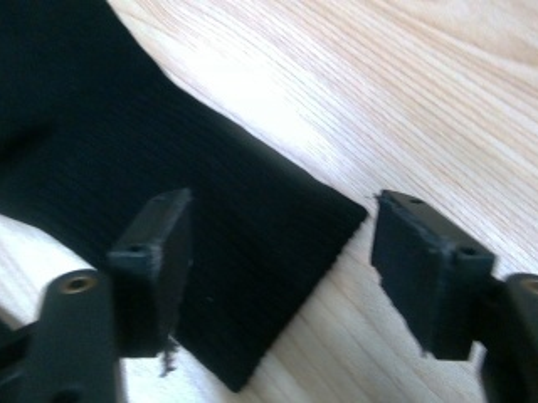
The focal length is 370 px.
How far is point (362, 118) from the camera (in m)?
0.140
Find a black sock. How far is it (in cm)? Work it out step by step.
Location: (74, 135)
Edges: (46, 230), (161, 73)
Span in pixels = √((161 - 46)² + (230 - 73)²) = 195 px
Real span ≈ 7.5 cm
Distance = focal length · real span / span in pixels = 370 · 7.5 / 195 = 14.2 cm
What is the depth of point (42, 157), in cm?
13.8
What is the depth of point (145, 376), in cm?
11.9
